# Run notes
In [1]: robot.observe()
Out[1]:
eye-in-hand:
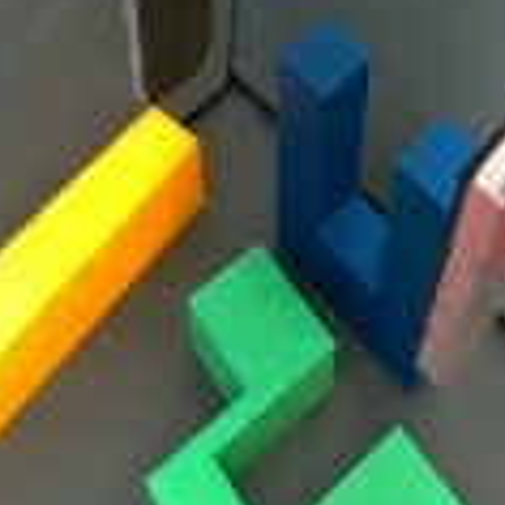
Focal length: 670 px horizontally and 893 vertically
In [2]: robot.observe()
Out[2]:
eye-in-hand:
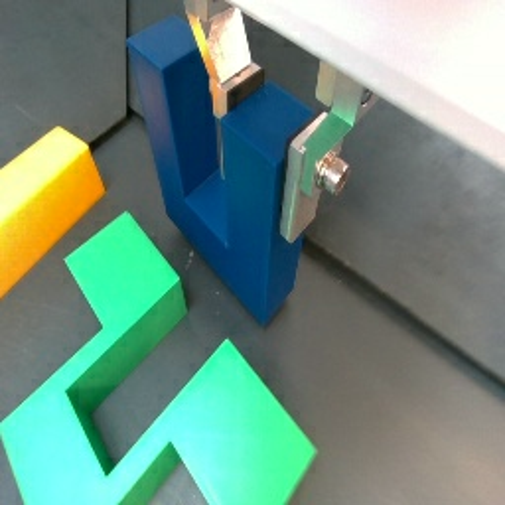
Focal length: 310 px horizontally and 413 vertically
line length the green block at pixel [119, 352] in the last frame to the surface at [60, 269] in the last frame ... 9.0 centimeters
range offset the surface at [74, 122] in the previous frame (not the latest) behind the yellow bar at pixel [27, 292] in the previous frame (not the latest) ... 6.9 centimeters
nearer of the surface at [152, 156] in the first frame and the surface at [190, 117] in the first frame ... the surface at [152, 156] in the first frame
